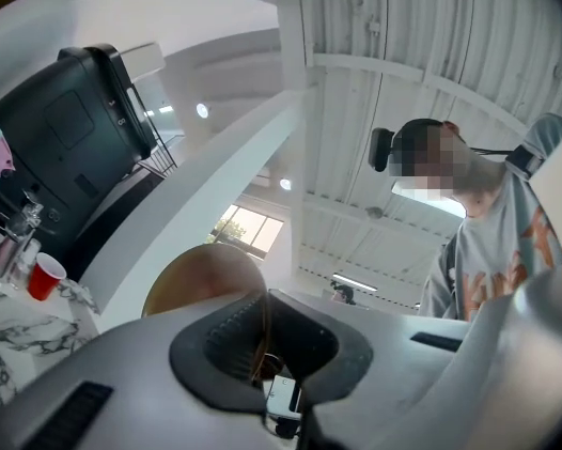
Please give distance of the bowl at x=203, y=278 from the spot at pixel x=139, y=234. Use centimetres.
50.1 centimeters
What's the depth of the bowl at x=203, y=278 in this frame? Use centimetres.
12.2 centimeters
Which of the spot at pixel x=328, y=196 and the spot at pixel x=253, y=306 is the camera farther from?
the spot at pixel x=328, y=196
